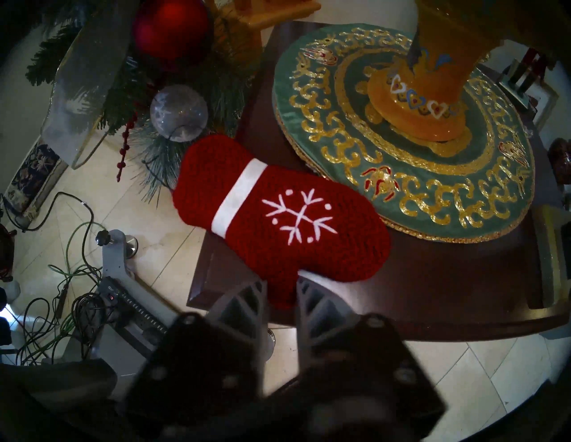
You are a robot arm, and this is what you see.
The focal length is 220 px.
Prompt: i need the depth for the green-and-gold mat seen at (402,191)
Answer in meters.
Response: around 0.136 meters

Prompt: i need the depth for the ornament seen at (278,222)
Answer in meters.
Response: around 0.119 meters

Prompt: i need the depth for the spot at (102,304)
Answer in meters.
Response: around 0.645 meters

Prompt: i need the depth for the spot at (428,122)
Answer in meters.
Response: around 0.147 meters

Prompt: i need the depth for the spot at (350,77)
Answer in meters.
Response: around 0.176 meters

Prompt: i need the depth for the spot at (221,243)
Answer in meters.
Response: around 0.132 meters

